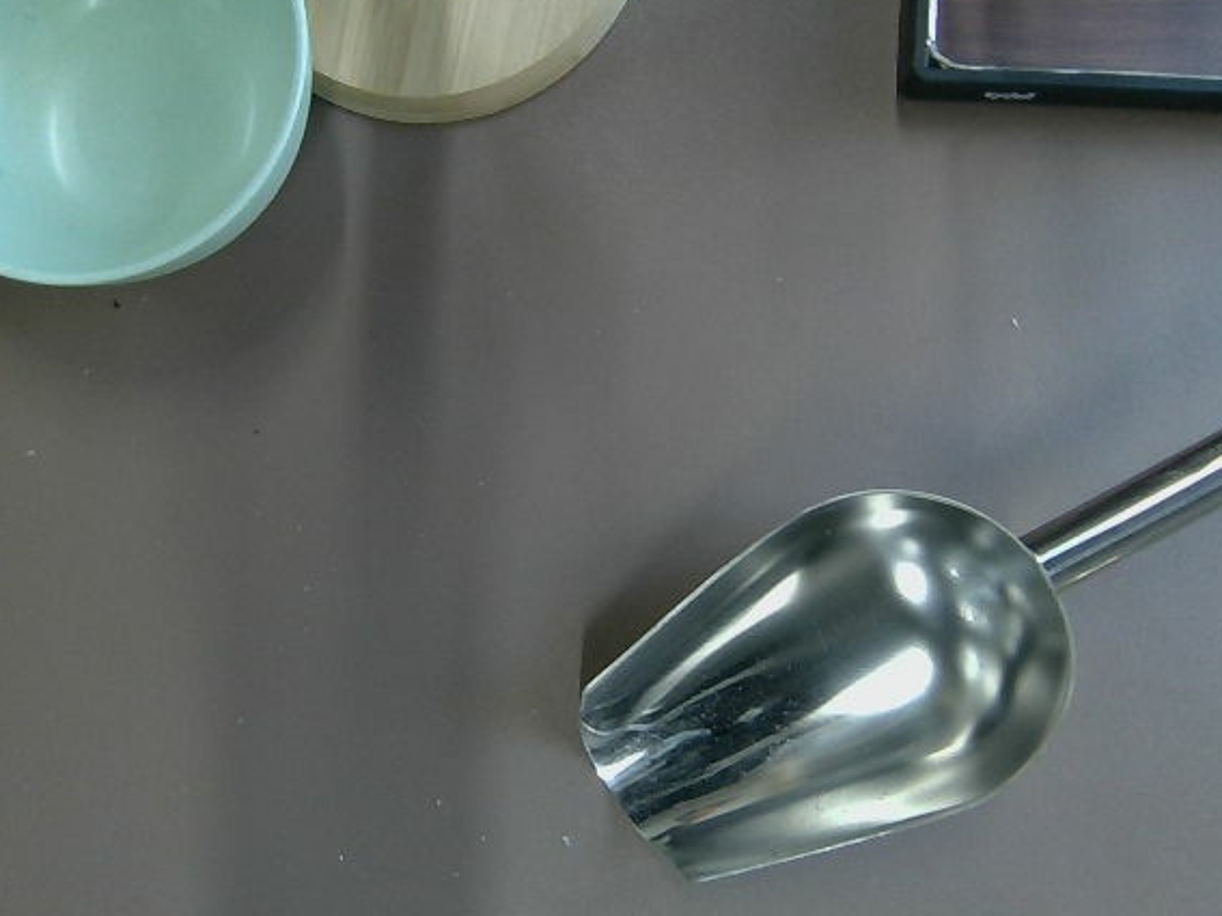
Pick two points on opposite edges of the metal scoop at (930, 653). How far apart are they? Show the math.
Physical size ≈ 9.3 cm
Edge pixels: (877, 493), (979, 797)
Apparent size = √((979 − 877)² + (797 − 493)²) = 321 px
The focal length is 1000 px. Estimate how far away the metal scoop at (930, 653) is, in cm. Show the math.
Distance = focal length × physical size ÷ apparent size = 1000 × 9.3 ÷ 321 = 29.0 cm
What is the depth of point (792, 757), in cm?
30.7
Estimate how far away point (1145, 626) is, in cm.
32.4
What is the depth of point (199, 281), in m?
0.34
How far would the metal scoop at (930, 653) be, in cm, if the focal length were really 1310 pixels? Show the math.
Distance = focal length × physical size ÷ apparent size = 1310 × 9.3 ÷ 321 = 38.0 cm
